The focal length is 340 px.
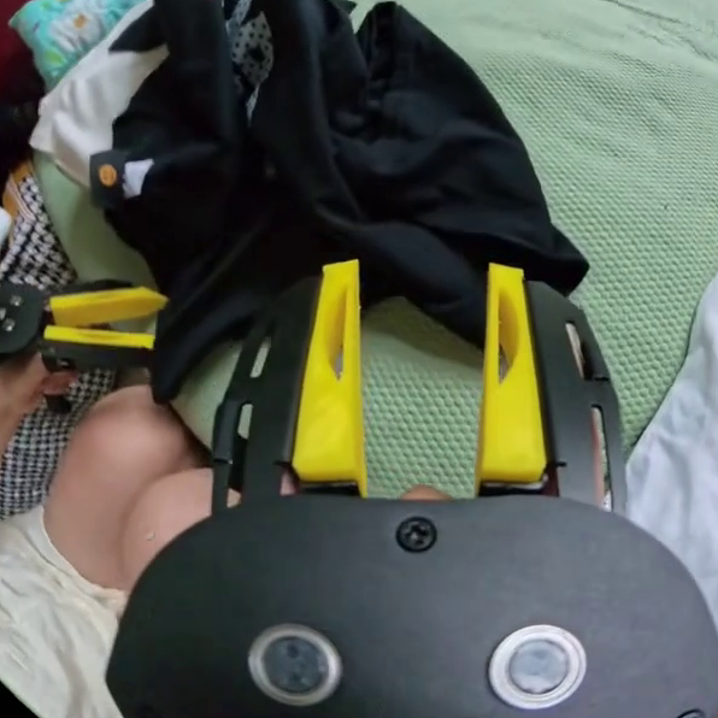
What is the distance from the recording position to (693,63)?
166 millimetres

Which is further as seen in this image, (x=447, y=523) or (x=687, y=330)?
(x=687, y=330)

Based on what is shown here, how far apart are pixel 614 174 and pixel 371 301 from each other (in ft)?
0.810

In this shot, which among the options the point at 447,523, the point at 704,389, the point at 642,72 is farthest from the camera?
the point at 642,72

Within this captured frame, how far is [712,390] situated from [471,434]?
0.575ft

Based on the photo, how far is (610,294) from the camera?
0.208 m

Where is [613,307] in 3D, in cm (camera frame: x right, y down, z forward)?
(19.1, -3.0, 20.7)

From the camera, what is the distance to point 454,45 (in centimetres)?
25.8

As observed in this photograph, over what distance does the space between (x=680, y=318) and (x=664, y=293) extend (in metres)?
0.025

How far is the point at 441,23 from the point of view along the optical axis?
26.5 cm

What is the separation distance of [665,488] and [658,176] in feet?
0.879

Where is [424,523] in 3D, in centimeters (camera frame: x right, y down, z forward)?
(1.0, 2.8, 5.4)

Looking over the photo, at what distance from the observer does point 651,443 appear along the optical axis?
0.177 metres

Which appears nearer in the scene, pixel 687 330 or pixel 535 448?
pixel 535 448

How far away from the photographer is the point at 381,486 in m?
0.251

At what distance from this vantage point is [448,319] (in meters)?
0.225

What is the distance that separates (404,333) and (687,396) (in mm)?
217

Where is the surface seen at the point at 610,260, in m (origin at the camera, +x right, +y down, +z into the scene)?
(0.196, -0.069, 0.208)

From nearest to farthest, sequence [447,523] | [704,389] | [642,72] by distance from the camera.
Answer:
[447,523], [704,389], [642,72]

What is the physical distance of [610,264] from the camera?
0.208 m

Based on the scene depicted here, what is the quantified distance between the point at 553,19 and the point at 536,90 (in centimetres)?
16.1

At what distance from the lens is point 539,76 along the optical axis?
229 millimetres
